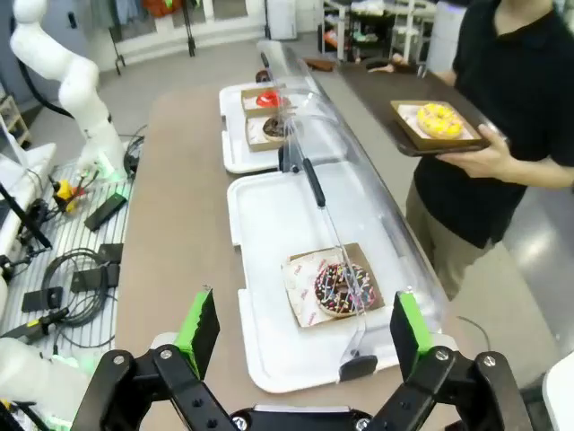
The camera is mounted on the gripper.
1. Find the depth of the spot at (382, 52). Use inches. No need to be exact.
approximately 115 inches
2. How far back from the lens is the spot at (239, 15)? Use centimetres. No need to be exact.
approximately 359 centimetres
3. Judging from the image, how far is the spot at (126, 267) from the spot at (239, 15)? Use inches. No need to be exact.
approximately 160 inches
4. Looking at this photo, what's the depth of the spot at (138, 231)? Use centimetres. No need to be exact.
approximately 67 centimetres
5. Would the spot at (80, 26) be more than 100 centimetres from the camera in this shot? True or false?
true
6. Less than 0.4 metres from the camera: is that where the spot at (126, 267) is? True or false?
false
